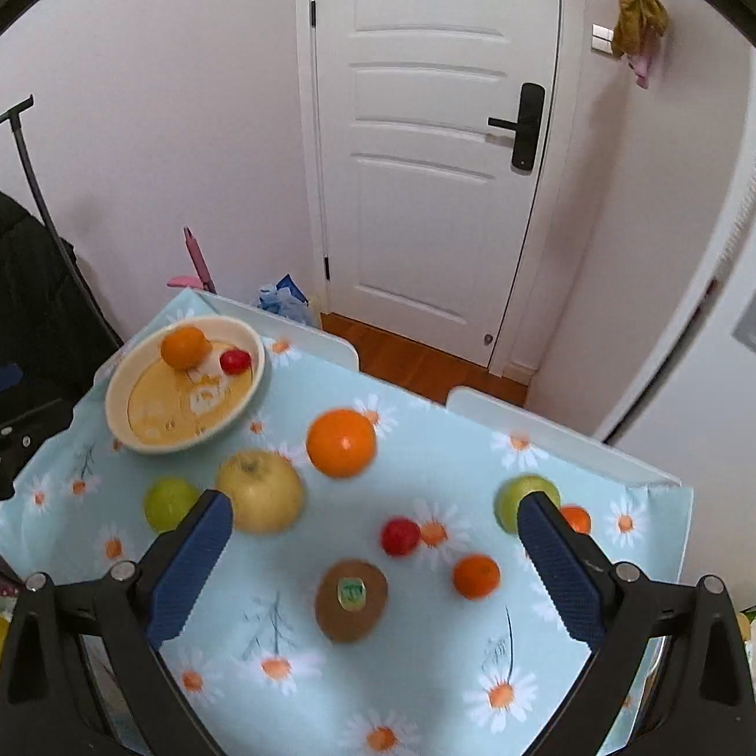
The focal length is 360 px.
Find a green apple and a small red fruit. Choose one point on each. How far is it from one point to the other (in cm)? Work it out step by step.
Green apple: at (172, 497), depth ≈ 24.7 cm
Small red fruit: at (401, 534), depth ≈ 25.6 cm
Offset across the image ≈ 18.4 cm
Depth offset = 25.6 - 24.7 = 0.9 cm
Straight-line distance = √(offset across the image² + depth offset²) = √(18.4² + 0.9²) = 18.4 cm
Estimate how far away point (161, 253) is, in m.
0.780
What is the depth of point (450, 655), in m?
0.214
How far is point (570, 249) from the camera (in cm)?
89.9
